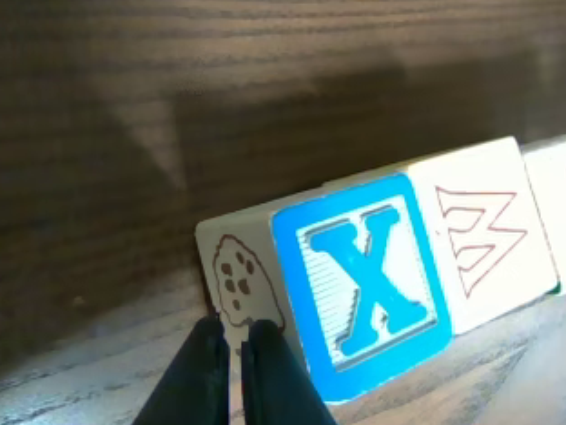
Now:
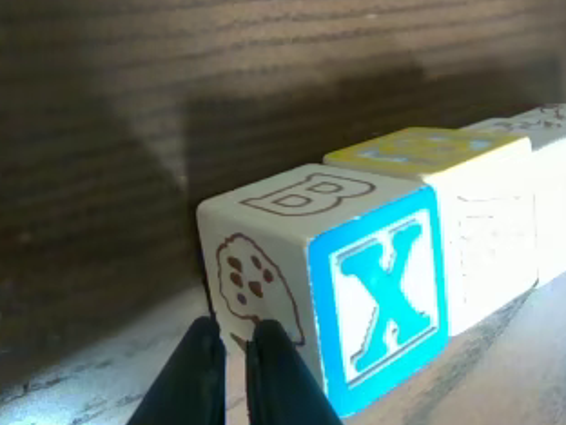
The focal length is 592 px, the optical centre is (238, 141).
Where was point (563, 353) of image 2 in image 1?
[555, 409]
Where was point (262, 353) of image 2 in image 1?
on the gripper
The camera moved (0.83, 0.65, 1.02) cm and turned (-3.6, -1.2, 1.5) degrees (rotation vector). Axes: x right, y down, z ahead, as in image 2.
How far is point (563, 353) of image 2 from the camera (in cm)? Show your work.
Match in image 1: (555, 409)
Lens distortion: small
Corrected for the turn = (555, 409) rotated by (3.6, 1.2, -1.5) degrees = (569, 360)
Parallax in y = 360 - 353 = 7 px, too small to triangulate
Estimated depth ≈ 19.1 cm
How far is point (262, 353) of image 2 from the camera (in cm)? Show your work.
Match in image 1: it moves with the camera, so can't triangulate
Estimated depth ≈ 8.0 cm
